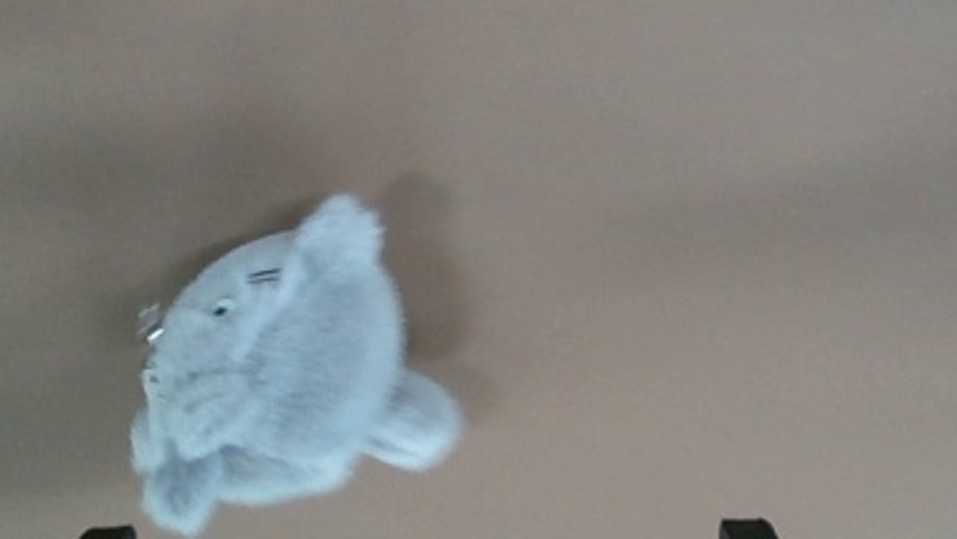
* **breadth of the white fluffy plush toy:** 10.0 centimeters.
